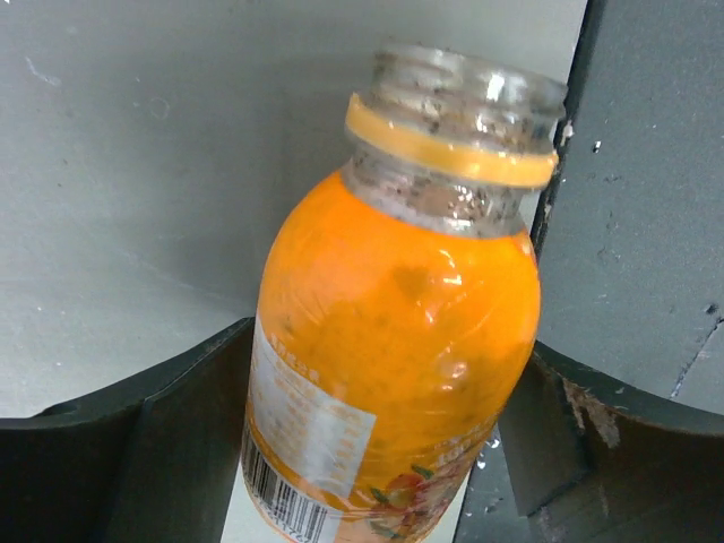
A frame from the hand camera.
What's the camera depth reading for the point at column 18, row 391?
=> 7.0 inches
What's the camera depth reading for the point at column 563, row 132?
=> 4.4 inches
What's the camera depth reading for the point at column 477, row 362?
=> 3.4 inches
